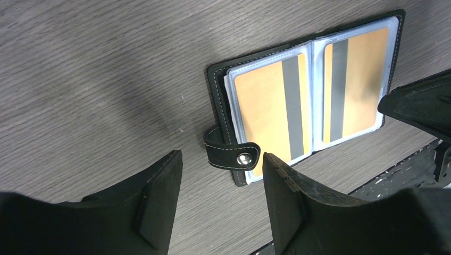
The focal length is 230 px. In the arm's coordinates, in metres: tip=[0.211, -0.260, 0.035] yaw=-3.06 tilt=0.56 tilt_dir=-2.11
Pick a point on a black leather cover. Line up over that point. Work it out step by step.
Black leather cover: at (218, 142)
Going straight down, the gripper lands at: (220, 156)
Offset right in the picture ≈ 0.004 m
Offset up in the picture ≈ 0.003 m
Picture right, in the arm's axes = (cos(yaw), sin(yaw)) = (cos(-3.06), sin(-3.06)) = (-0.997, -0.082)
Picture up, in the arm's axes = (-sin(yaw), cos(yaw)) = (0.082, -0.997)
Move = offset right × picture right + offset up × picture up = 0.004 × (-0.997, -0.082) + 0.003 × (0.082, -0.997) = (-0.004, -0.003) m
New position = tip + move = (0.211, -0.260) + (-0.004, -0.003) = (0.207, -0.263) m
Distance to move = √((-0.004)² + (-0.003)²) = 0.005 m
Already lined up (within 0.02 m)? 0.005 < 0.02, so yes
